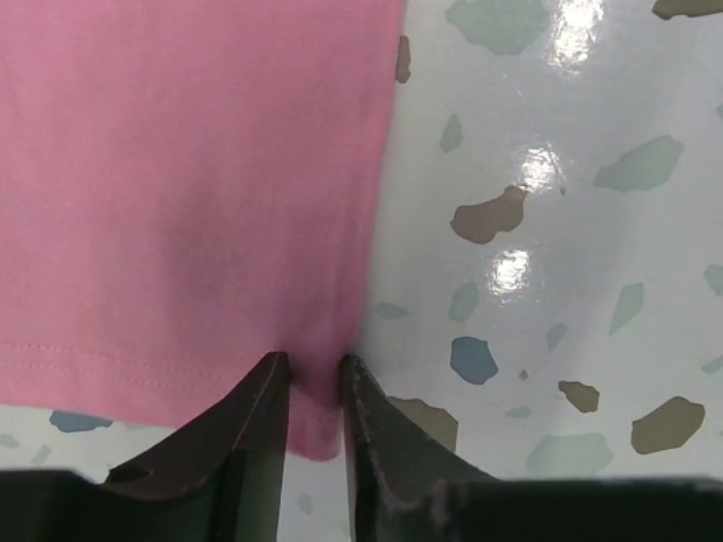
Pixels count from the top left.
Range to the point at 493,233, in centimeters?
13 cm.
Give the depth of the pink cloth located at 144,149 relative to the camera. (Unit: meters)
0.13 m.
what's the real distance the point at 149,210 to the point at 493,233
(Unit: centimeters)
9 cm.
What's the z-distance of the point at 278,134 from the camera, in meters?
0.13 m.
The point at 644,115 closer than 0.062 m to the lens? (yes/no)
No.
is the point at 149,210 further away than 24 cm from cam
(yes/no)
No.
